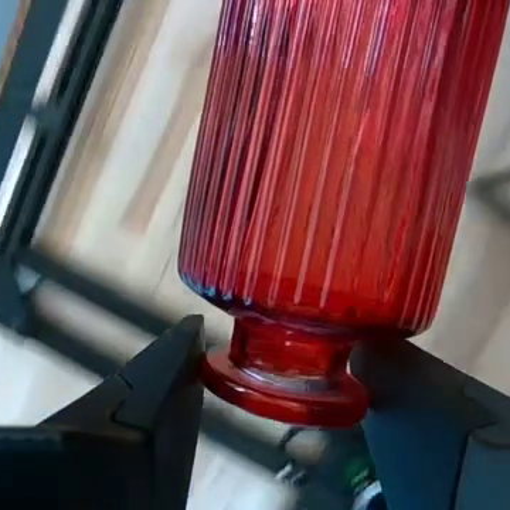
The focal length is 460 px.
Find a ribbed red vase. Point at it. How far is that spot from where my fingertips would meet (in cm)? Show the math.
Where the fingertips would meet: pixel (284, 339), depth ≈ 11.0 cm
Ribbed red vase: pixel (350, 80), depth ≈ 7.7 cm
Ahead = object depth - fingertip depth = 7.7 - 11.0 = -3.3 cm
Right of the fingertips ≈ 0.8 cm
Down from the fingertips ≈ -4.9 cm
Total distance = √(ahead² + right² + down²) = √((-3.3)² + 0.8² + (-4.9)²) = 6.0 cm
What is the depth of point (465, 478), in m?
0.058
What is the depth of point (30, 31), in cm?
128.5
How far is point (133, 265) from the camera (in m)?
0.388
